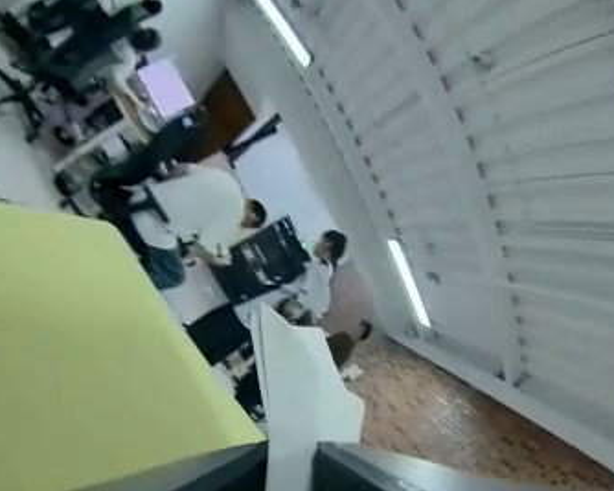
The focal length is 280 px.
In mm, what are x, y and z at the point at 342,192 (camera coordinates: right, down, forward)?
(520, -783, 4091)

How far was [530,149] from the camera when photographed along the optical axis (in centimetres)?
169.9

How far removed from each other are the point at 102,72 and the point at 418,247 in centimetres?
364.8

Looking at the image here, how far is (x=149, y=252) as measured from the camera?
1590 mm

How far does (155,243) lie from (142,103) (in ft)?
5.565

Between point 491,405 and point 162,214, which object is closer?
point 162,214

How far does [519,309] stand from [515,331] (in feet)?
0.958

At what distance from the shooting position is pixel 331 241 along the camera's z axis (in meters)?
1.971

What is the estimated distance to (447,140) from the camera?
84.18 inches

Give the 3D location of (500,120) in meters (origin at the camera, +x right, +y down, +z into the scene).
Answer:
(1.405, -0.969, 1.809)

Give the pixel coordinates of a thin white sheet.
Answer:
(296, 366)

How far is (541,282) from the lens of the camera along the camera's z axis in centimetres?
201.1

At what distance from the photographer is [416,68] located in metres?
2.050

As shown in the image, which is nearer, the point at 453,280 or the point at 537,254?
the point at 537,254

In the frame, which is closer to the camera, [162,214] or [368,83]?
[162,214]

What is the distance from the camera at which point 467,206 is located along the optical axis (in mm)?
2252

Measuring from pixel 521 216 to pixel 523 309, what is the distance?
976 millimetres

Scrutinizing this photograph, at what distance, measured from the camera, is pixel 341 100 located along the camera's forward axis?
3448mm
